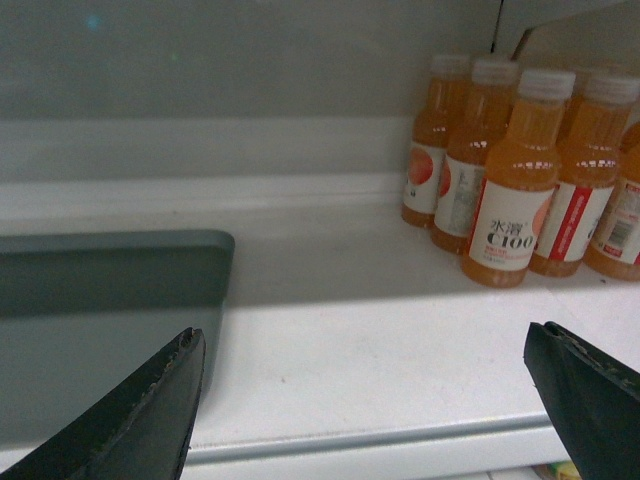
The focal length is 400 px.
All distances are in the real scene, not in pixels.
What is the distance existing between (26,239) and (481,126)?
500 millimetres

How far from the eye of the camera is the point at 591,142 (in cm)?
37.0

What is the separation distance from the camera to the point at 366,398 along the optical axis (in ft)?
0.930

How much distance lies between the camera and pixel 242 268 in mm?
419

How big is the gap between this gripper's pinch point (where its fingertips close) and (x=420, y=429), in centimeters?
19.8

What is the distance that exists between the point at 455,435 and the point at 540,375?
0.201m

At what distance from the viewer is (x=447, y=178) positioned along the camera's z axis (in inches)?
16.93

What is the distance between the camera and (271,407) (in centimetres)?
27.5

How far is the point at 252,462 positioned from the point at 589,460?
21.3 centimetres

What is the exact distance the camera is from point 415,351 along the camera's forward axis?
325 millimetres

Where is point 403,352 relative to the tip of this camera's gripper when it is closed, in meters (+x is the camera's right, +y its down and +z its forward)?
(0.053, 0.062, 0.222)

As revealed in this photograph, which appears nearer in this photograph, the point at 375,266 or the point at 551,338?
the point at 551,338

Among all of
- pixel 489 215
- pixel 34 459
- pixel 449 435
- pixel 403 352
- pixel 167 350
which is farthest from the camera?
pixel 489 215

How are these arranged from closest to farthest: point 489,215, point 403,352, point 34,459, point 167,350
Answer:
point 34,459 → point 167,350 → point 403,352 → point 489,215

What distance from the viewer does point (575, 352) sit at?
8.6 cm

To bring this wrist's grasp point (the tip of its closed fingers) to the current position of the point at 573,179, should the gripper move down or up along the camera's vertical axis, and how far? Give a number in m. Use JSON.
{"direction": "up", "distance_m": 0.087}

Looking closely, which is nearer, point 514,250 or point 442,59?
point 514,250

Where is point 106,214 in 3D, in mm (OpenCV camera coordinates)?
(-285, -42, 516)

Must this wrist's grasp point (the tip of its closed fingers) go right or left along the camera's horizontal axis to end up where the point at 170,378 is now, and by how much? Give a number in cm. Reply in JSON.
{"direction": "left", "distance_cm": 4.1}

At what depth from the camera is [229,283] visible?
39.4 cm

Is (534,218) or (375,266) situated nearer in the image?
(534,218)

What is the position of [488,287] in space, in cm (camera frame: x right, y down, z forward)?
(16.4, 4.1, 40.6)

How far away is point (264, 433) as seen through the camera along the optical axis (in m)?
0.258

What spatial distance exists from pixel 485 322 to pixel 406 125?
274mm

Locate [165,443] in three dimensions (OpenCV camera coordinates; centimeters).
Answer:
(-3.3, 4.0, 8.0)

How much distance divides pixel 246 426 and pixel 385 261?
23.7 cm

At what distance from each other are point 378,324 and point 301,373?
0.283 feet
